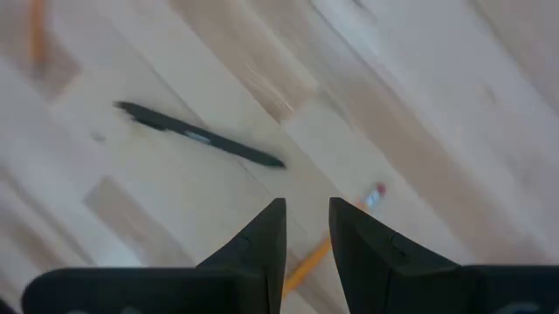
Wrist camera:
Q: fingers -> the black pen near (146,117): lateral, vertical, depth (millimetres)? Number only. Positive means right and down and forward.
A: -119, -7, 128
